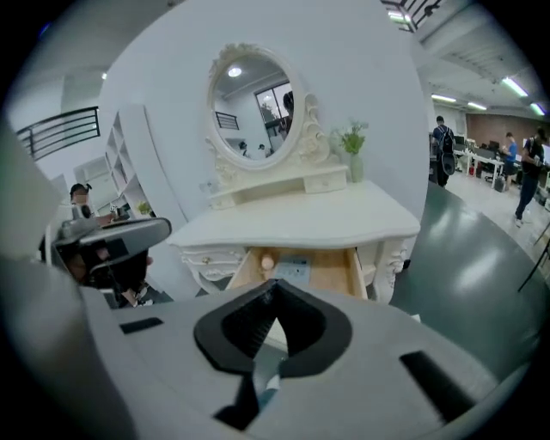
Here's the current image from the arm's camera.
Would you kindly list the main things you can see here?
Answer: I can see a white dressing table with a mirror and an open drawer, a vase with green sprigs, a black and grey gripper, shelves, railings and several people.
Estimate depth: pixel x=198, y=261. Tell me briefly.
Answer: That's 0.513 metres.
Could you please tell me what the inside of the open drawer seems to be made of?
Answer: The inside of the open drawer seems to be made of light-coloured wood.
Depth check: is the spot seen at x=293, y=270 in front of pixel x=297, y=133 from the camera's point of view?
Answer: yes
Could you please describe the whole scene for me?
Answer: A gripper is pointed towards an ornate white dressing table that stands against a pale wall in a bright indoor space. To the right, people are standing in an open area with desks and ceiling lights, and another person is on the left near some white shelves.
Estimate, in the real 3D scene, the distance from the spot seen at x=293, y=270 to pixel x=226, y=149. Tell me briefly.
Answer: Somewhere around 0.696 metres.
